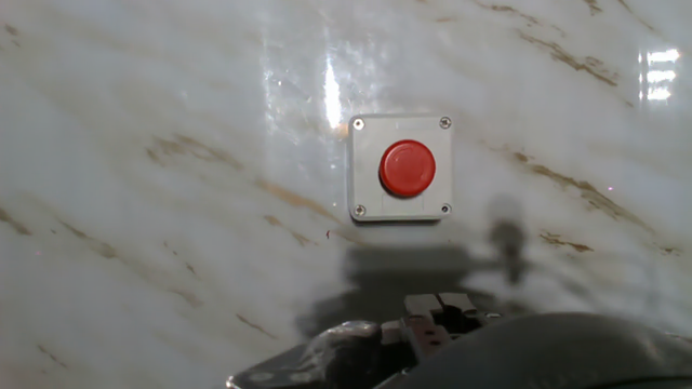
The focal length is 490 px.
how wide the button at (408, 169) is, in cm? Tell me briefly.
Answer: The button at (408, 169) measures 3.4 cm across.
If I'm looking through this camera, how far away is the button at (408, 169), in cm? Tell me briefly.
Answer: The distance from the camera to the button at (408, 169) is 30.4 cm.
